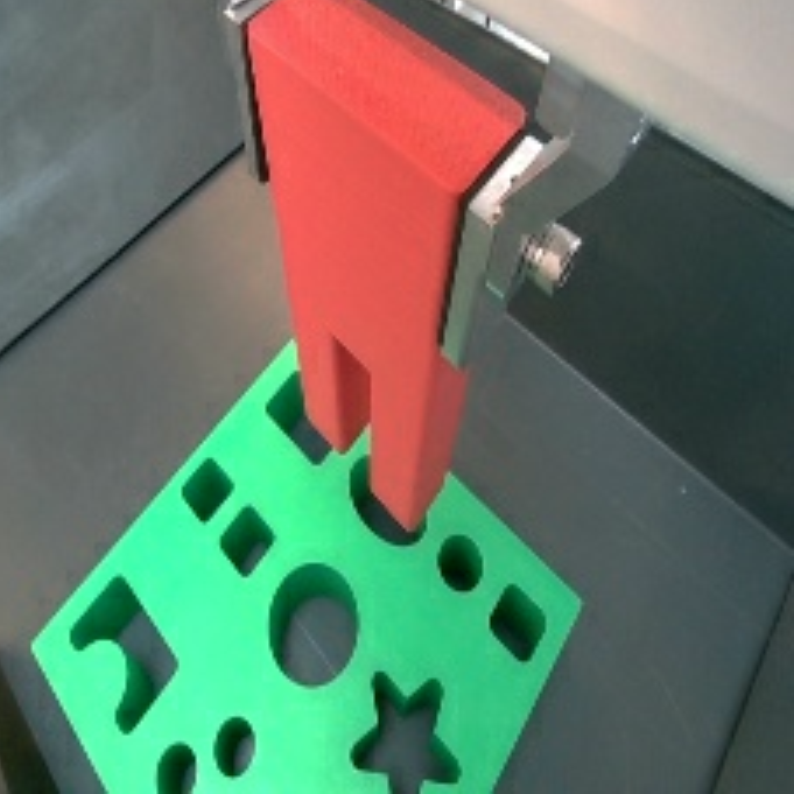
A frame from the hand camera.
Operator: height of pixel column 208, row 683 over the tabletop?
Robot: It's 49 mm up.
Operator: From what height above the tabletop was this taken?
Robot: The camera is at 373 mm.
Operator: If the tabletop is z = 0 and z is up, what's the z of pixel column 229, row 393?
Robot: It's 0 mm up.
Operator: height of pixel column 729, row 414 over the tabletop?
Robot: It's 50 mm up.
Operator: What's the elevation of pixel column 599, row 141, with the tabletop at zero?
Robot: Its height is 316 mm.
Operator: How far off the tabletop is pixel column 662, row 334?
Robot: It's 67 mm up.
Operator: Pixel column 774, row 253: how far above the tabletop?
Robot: Its height is 142 mm.
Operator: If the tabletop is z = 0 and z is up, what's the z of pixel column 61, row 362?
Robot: It's 0 mm up.
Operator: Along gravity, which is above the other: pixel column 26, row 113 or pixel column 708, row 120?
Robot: Pixel column 708, row 120 is higher.
